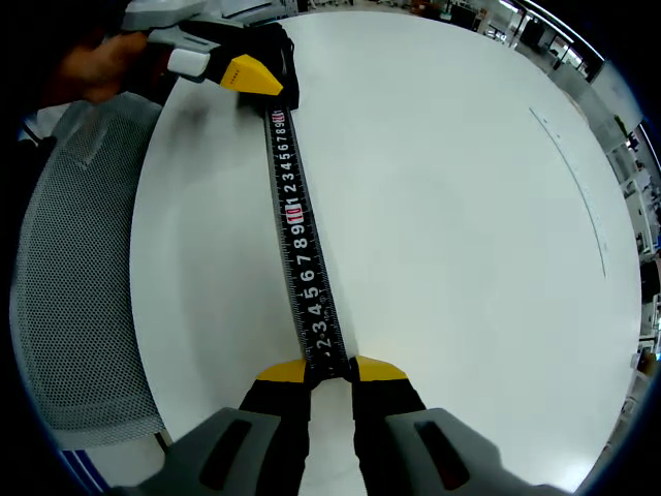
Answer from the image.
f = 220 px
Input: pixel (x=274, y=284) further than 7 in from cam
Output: No
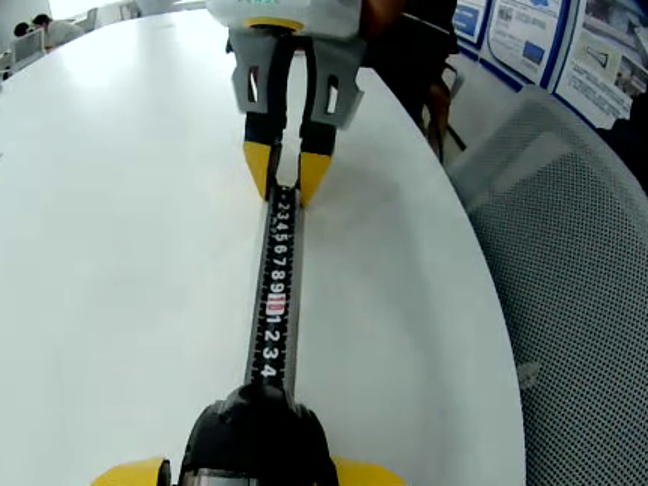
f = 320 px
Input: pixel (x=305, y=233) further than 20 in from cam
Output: No
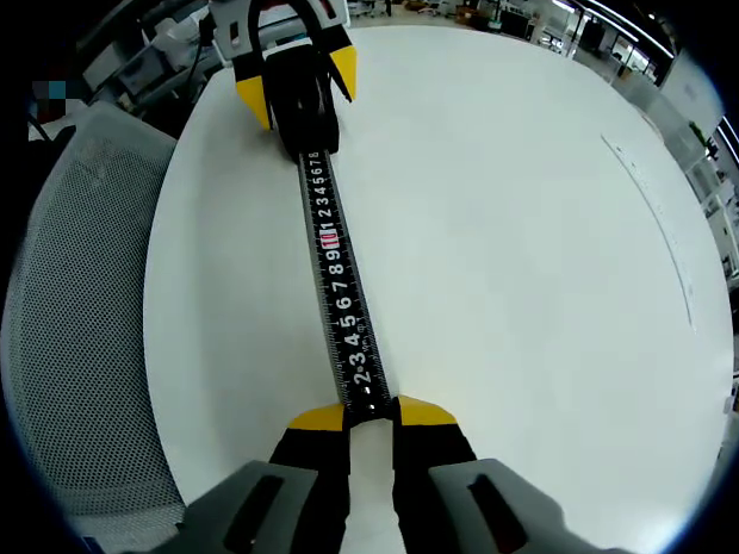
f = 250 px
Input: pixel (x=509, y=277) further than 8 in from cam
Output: No
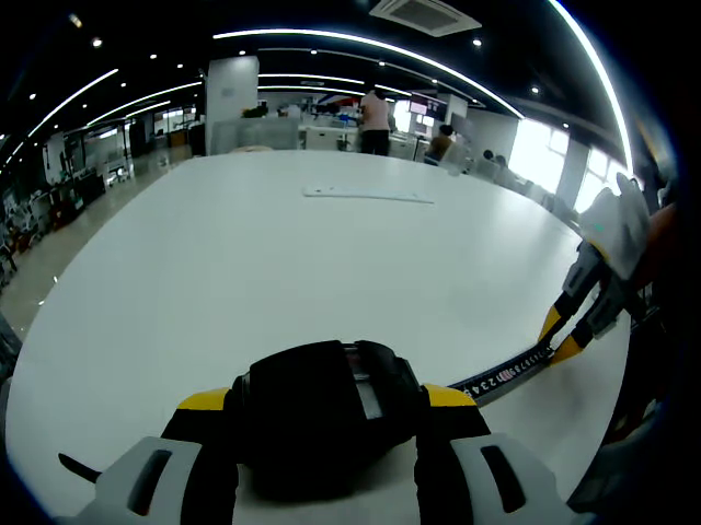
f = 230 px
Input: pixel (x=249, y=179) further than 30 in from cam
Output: No
